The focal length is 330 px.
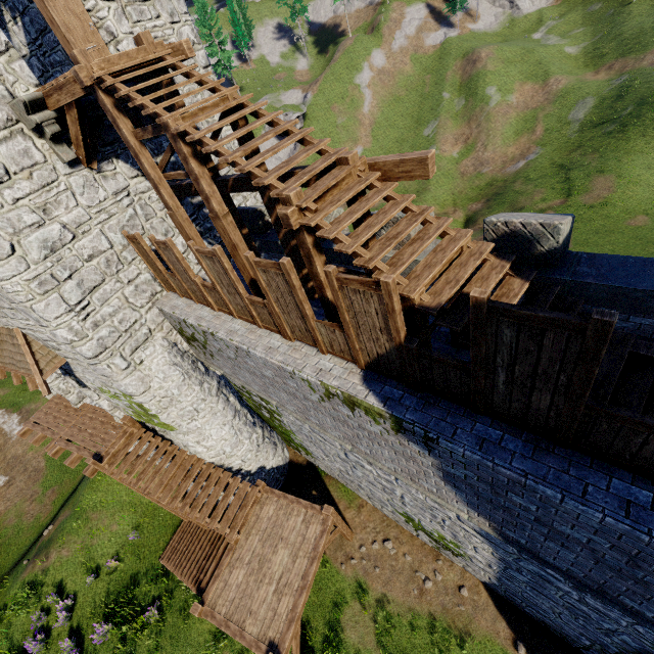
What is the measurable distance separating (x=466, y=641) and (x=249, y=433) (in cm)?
985

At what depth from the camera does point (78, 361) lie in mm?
9742

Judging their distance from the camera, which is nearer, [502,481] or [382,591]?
[502,481]

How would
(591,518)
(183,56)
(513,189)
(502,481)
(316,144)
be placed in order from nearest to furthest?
1. (591,518)
2. (502,481)
3. (316,144)
4. (183,56)
5. (513,189)

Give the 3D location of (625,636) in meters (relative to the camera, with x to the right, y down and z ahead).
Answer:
(6.06, 6.27, 6.63)

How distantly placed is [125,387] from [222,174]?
27.6 feet

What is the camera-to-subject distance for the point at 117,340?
9.51m

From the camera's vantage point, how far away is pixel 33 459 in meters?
21.9

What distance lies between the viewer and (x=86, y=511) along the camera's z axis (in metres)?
16.5

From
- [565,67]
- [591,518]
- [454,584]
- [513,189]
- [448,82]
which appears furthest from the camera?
[448,82]

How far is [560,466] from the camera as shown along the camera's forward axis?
3.98m

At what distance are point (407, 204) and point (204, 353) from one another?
8.04m

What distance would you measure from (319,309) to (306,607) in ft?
36.4

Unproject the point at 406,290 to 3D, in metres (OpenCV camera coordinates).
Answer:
(1.14, -0.52, 4.70)

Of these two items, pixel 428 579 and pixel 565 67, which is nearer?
pixel 428 579

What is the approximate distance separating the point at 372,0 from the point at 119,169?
78.7 m

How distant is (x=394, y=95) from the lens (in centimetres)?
5525

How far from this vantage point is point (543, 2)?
56.0m

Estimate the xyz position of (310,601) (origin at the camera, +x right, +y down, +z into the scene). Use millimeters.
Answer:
(-621, 10108, 12047)

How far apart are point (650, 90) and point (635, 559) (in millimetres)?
53043

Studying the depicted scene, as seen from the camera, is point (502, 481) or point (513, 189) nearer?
point (502, 481)

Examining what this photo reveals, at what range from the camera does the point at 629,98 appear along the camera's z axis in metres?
36.9

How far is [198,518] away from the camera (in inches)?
450
